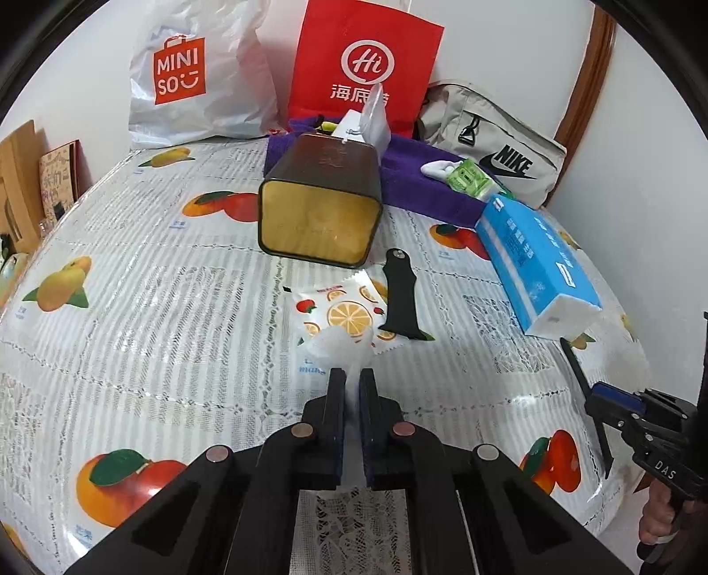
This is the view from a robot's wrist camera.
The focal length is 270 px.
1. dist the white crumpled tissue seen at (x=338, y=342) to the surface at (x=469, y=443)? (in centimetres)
9.7 centimetres
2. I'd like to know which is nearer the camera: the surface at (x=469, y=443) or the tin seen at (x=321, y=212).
The surface at (x=469, y=443)
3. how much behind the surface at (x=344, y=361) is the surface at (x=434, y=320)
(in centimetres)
5.1 centimetres
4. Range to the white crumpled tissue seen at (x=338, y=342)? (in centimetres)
14.3 centimetres
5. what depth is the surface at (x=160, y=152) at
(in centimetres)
28.2 centimetres
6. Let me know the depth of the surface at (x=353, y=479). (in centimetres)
10.8 centimetres
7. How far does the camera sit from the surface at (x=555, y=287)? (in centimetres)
16.6 centimetres
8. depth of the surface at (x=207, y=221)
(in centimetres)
20.4 centimetres
